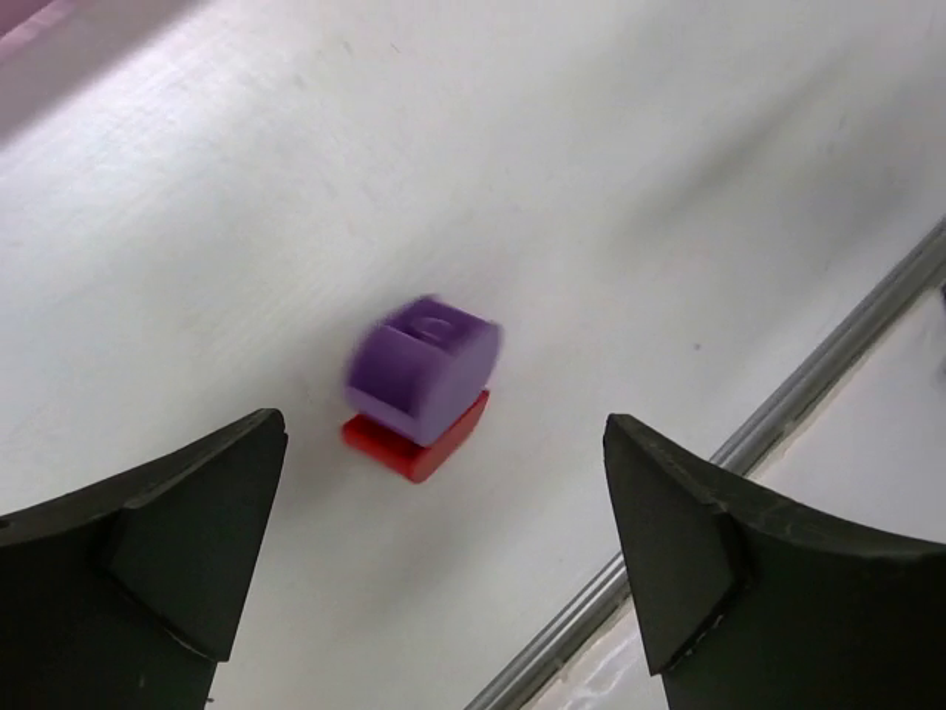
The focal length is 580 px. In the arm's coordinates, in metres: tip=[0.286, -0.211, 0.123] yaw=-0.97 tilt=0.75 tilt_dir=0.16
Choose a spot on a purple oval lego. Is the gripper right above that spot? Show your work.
Purple oval lego: pixel (422, 369)
Spot straight below the gripper: (376, 365)
Error right in the picture ≈ 0.014 m
Error up in the picture ≈ 0.000 m
Picture right, in the arm's axes = (cos(yaw), sin(yaw)) = (cos(-0.97), sin(-0.97)) = (0.565, -0.825)
Picture up, in the arm's axes = (-sin(yaw), cos(yaw)) = (0.825, 0.565)
Move = error right * picture right + error up * picture up = 0.014 * (0.565, -0.825) + 0.000 * (0.825, 0.565) = (0.008, -0.012) m
Target = tip + move = (0.286, -0.211) + (0.008, -0.012) = (0.294, -0.223) m
Distance to move = sqrt(0.008^2 + (-0.012)^2) = 0.014 m
Lined up (within 0.02 m)? 0.014 < 0.02, so yes
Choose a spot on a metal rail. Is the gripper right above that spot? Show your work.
Metal rail: pixel (921, 272)
Spot straight below the gripper: (376, 365)
Error right in the picture ≈ 0.371 m
Error up in the picture ≈ 0.022 m
Picture right, in the arm's axes = (cos(yaw), sin(yaw)) = (cos(-0.97), sin(-0.97)) = (0.565, -0.825)
Picture up, in the arm's axes = (-sin(yaw), cos(yaw)) = (0.825, 0.565)
Move = error right * picture right + error up * picture up = 0.371 * (0.565, -0.825) + 0.022 * (0.825, 0.565) = (0.228, -0.294) m
Target = tip + move = (0.286, -0.211) + (0.228, -0.294) = (0.514, -0.505) m
Distance to move = sqrt(0.228^2 + (-0.294)^2) = 0.372 m
Lined up (within 0.02 m)? 0.372 >= 0.02, so no
